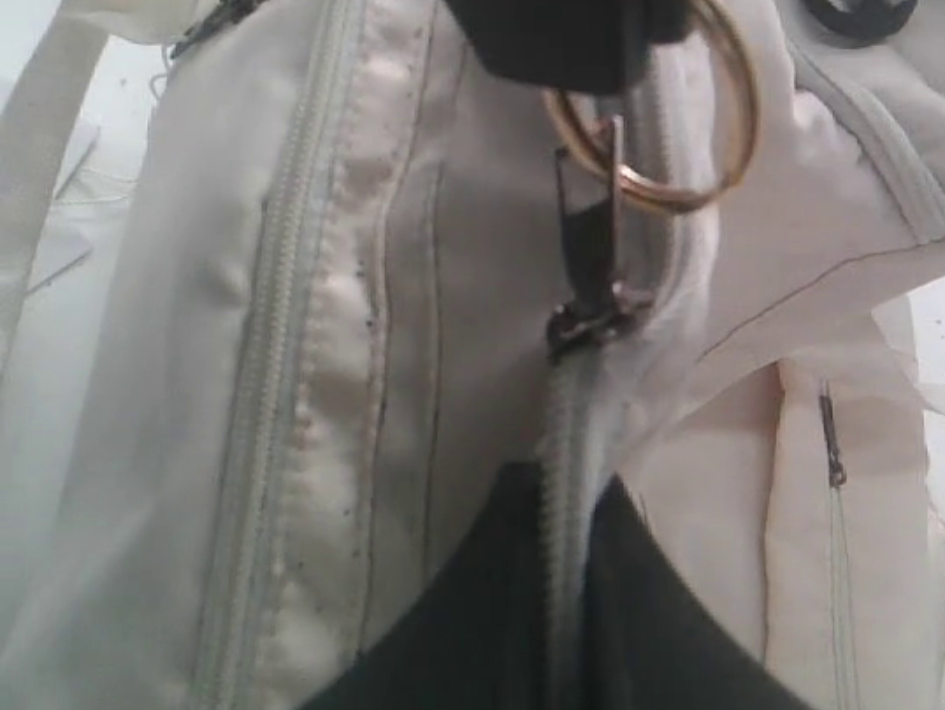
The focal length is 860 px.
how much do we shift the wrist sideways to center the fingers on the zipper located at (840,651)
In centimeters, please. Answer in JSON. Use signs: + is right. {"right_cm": 12.1}
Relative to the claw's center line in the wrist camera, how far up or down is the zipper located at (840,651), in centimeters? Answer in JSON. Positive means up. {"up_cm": -19.3}
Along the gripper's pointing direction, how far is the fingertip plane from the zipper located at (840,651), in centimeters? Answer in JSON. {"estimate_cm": 19.2}
